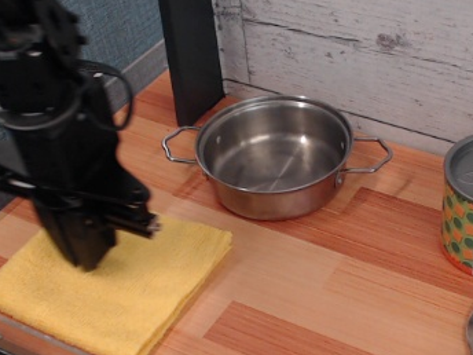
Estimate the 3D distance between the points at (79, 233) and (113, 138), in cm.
5.4
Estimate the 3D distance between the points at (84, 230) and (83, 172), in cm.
3.3
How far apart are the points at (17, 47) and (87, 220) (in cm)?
10.0
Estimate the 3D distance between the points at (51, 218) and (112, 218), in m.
0.035
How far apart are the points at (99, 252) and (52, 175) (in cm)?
5.6
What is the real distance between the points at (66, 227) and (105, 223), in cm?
2.8
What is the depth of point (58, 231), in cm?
46.1
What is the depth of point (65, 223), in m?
0.465
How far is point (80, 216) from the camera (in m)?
0.438
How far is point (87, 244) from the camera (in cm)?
45.8
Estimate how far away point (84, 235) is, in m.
0.452
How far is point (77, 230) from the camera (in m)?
0.450
